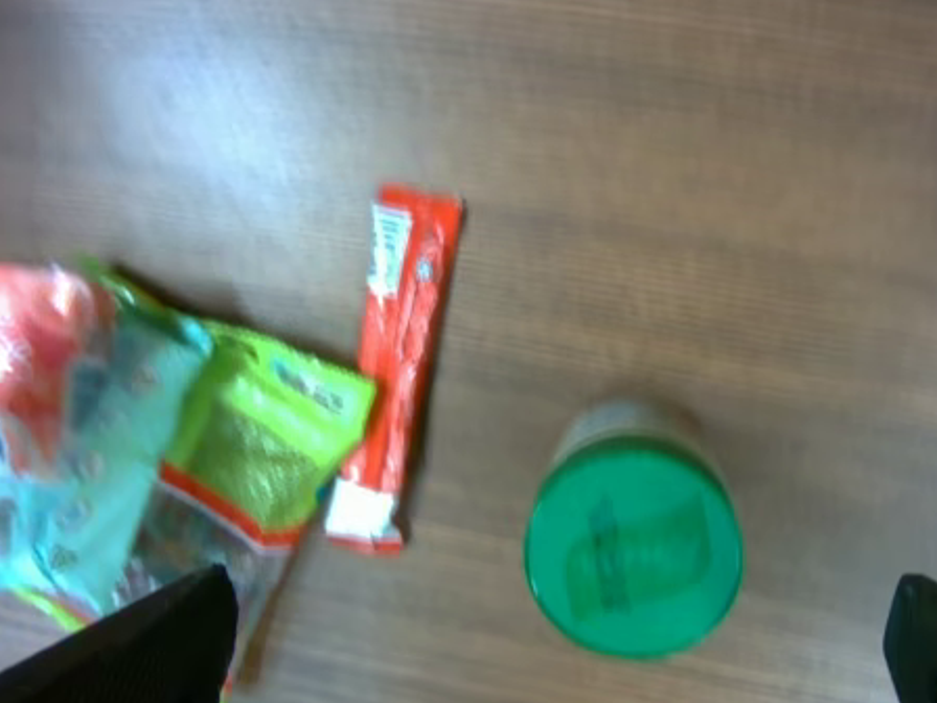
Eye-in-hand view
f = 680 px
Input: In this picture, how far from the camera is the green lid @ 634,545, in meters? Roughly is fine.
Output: Around 0.20 m
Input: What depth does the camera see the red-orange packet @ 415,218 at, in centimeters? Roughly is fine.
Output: Around 27 cm
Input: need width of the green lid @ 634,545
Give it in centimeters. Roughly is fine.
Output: Around 6 cm
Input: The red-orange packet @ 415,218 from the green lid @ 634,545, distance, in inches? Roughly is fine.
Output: Around 6 in
